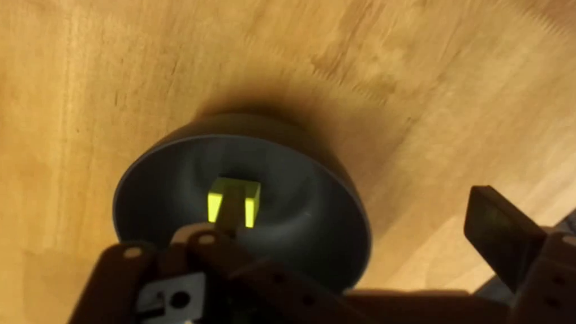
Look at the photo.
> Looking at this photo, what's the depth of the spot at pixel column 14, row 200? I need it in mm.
Somewhere near 371 mm.
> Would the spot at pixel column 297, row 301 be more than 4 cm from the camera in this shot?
Yes.
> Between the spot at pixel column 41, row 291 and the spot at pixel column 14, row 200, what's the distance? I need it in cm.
Looks like 14 cm.
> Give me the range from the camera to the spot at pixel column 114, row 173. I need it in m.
I'd estimate 0.34 m.
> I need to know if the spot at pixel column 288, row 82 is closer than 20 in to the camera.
Yes.
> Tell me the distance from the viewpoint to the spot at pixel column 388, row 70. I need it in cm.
It's about 26 cm away.
